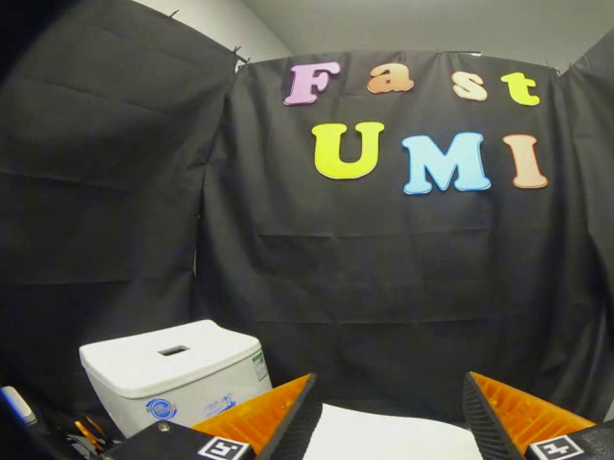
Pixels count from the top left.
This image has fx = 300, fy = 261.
Prompt: Which would the camera see as farther away: the tank seen at (x=171, y=373) or pixel (x=334, y=377)? Reply in plain English.
Response: Pixel (x=334, y=377) is farther.

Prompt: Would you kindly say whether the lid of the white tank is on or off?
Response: On

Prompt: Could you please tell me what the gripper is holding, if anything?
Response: Nothing

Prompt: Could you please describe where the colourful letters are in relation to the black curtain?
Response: The colourful letters are on the upper part of the black curtain.

